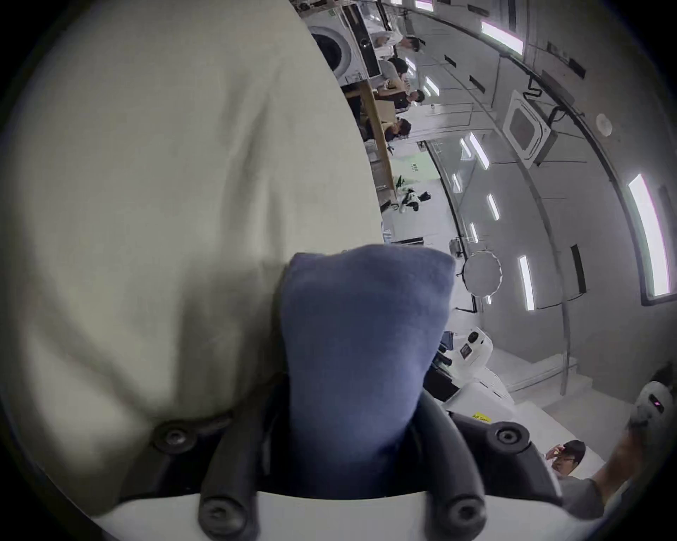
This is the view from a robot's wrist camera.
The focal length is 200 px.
How far away from the viewer does point x=438, y=117 sit? Measure in metres. Leave out the unit. -> 4.80
For this image, determine the depth of point x=475, y=315. Measure in metres. Leave out the unit. -> 7.15
Can you tell how far point x=496, y=278 is from the camera? Measure in metres. Leave out the unit. -> 2.82
does point x=384, y=197 sit further than 6 metres away from the lens -> No
Which is at less depth: point x=413, y=229 or point x=383, y=160? -> point x=383, y=160
